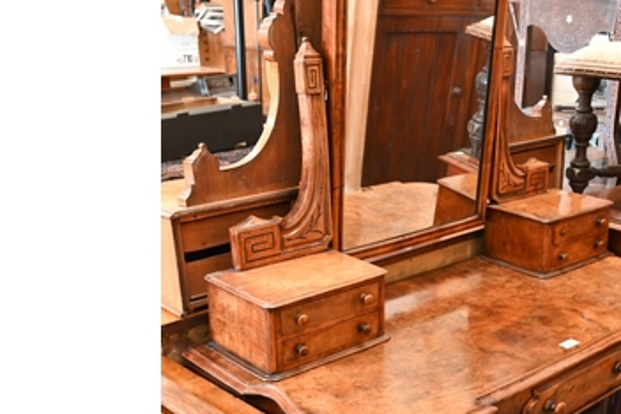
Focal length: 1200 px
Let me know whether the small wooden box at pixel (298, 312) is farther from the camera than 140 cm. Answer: Yes
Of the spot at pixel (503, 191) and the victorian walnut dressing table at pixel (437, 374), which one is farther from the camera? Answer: The spot at pixel (503, 191) is further.
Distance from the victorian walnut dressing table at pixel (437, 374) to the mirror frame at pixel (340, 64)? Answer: Roughly 60 cm.
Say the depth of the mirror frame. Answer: It's about 221 cm away.
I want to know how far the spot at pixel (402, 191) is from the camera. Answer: The depth is 247 cm.
